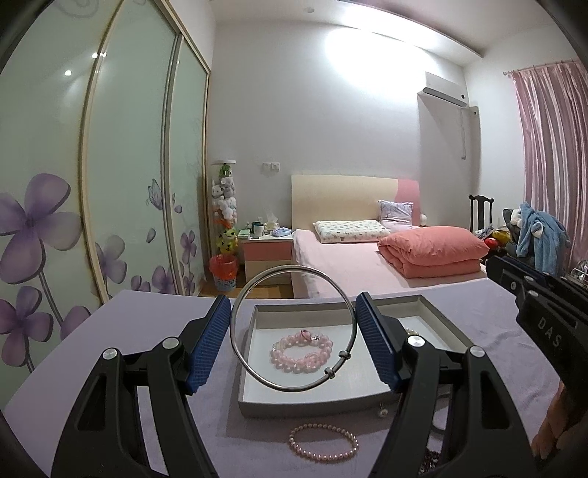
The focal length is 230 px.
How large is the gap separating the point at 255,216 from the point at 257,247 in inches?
16.35

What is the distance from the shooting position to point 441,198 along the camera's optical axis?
237.8 centimetres

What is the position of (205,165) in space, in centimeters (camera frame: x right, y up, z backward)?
(-88.9, 75.5, -211.8)

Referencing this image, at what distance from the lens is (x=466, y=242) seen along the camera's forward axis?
1.161 meters

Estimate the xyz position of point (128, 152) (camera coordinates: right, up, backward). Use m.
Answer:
(-0.852, 0.450, -0.887)

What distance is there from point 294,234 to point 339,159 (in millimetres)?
918

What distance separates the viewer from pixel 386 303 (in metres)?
0.395

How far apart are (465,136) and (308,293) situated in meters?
3.032

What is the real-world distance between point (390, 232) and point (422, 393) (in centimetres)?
206.3

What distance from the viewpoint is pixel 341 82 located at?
6.587 feet

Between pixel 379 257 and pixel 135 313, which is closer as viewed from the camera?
pixel 135 313

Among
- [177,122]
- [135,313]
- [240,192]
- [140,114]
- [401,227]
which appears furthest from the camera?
[240,192]

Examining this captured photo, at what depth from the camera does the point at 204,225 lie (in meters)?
2.169

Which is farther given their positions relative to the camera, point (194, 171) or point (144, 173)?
point (194, 171)

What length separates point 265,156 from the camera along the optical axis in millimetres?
2169

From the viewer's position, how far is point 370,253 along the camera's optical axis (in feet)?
5.471

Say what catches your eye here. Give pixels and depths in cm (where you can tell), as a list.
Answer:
- pink bead bracelet (301, 346)
- grey tray (312, 402): 18.6 cm
- lilac desk (147, 434)
- pale pink pearl bracelet (323, 441)

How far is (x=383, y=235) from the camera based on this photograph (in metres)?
1.894
